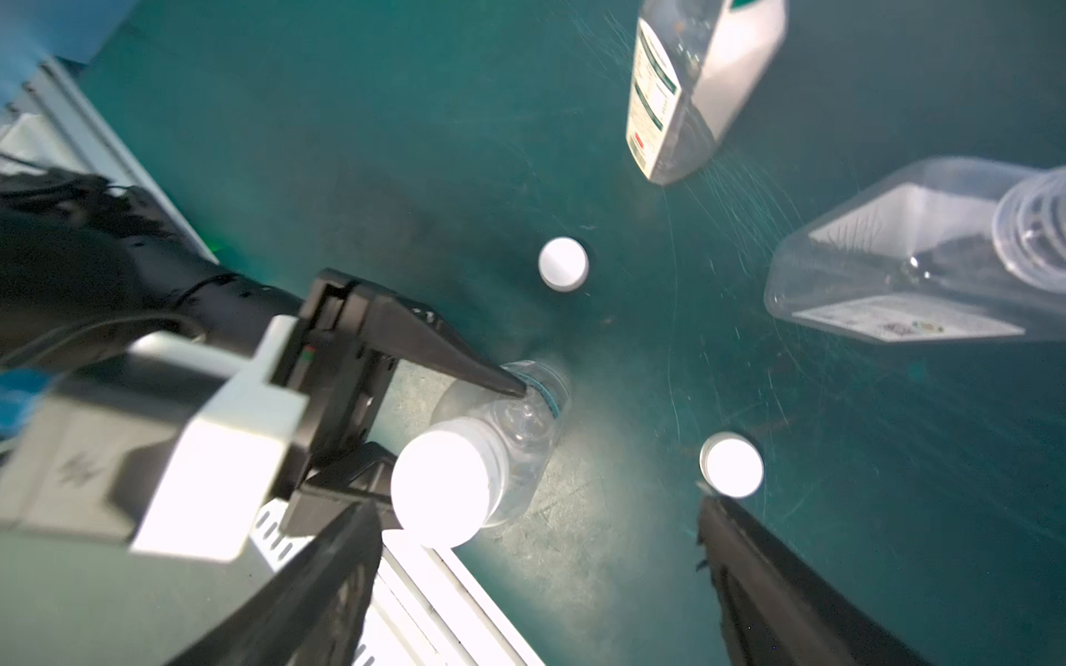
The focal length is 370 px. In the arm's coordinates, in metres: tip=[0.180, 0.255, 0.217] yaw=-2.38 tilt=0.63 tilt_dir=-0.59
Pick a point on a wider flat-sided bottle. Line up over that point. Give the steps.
Wider flat-sided bottle: pixel (923, 259)
Spot straight below the gripper: (575, 422)
Gap right in the image: about 0.157 m
Gap up in the image: about 0.082 m
Image right, in the arm's axes = (cos(yaw), sin(yaw)) = (cos(-2.38), sin(-2.38)) = (-0.724, -0.690)
Image up, in the arm's axes = (-sin(yaw), cos(yaw)) = (0.690, -0.724)
Move = gap right * image right + gap up * image up = 0.157 * (-0.724, -0.690) + 0.082 * (0.690, -0.724) = (-0.057, -0.168) m
Goal = tip + move = (0.180, 0.255) + (-0.057, -0.168) = (0.123, 0.087) m
Length of the move = sqrt((-0.057)^2 + (-0.168)^2) = 0.177 m
Lined up to begin with (within 0.02 m)? 0.177 >= 0.02, so no
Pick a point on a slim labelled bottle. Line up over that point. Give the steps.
Slim labelled bottle: pixel (692, 87)
Spot straight below the gripper: (575, 422)
Gap right in the image: about 0.069 m
Gap up in the image: about 0.176 m
Image right, in the arm's axes = (cos(yaw), sin(yaw)) = (cos(-2.38), sin(-2.38)) = (-0.724, -0.690)
Image up, in the arm's axes = (-sin(yaw), cos(yaw)) = (0.690, -0.724)
Move = gap right * image right + gap up * image up = 0.069 * (-0.724, -0.690) + 0.176 * (0.690, -0.724) = (0.071, -0.175) m
Goal = tip + move = (0.180, 0.255) + (0.071, -0.175) = (0.251, 0.080) m
Length of the move = sqrt(0.071^2 + (-0.175)^2) = 0.189 m
Lined up to begin with (within 0.02 m)? 0.189 >= 0.02, so no
